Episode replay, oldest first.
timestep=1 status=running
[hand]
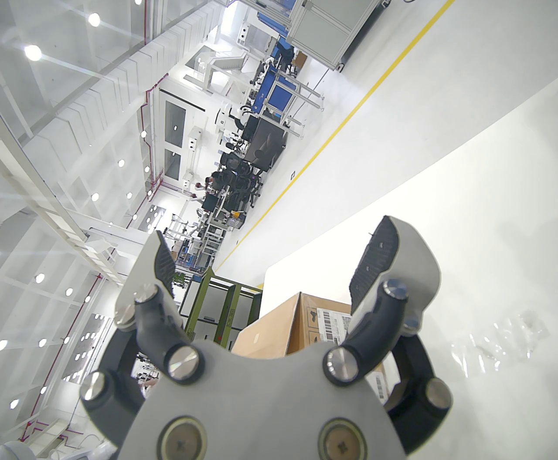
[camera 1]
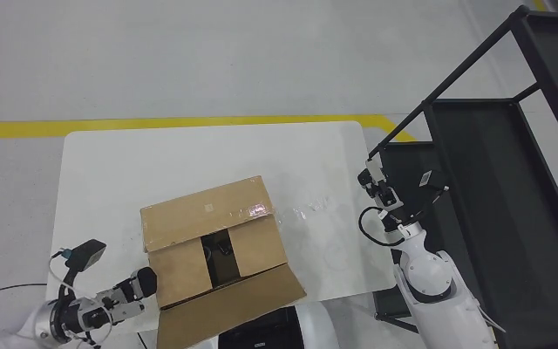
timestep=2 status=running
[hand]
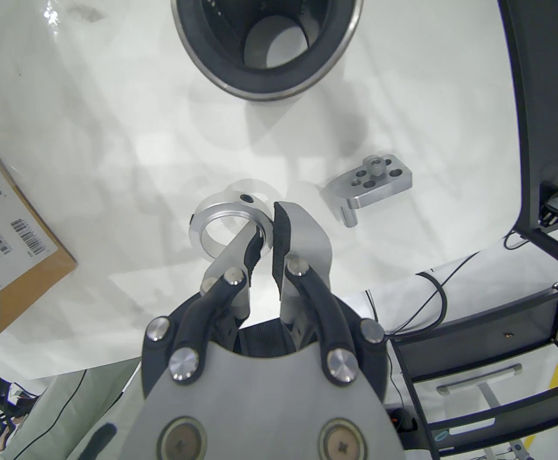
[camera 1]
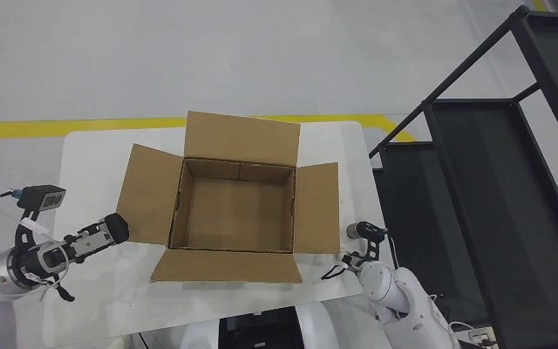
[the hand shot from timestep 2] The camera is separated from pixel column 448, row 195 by 14 cm.
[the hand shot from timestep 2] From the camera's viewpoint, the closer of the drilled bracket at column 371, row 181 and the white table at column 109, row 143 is the drilled bracket.
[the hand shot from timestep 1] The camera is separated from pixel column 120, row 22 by 332 cm.
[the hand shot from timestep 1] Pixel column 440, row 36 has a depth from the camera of 132 cm.
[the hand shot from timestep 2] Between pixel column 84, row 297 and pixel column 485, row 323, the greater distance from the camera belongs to pixel column 485, row 323.
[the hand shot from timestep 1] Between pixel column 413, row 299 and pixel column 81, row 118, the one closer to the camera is pixel column 413, row 299.
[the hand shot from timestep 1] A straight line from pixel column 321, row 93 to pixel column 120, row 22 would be 372 cm long.
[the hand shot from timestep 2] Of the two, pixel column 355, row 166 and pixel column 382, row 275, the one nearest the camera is pixel column 355, row 166.
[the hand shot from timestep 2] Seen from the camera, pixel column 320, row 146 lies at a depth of 13 cm.
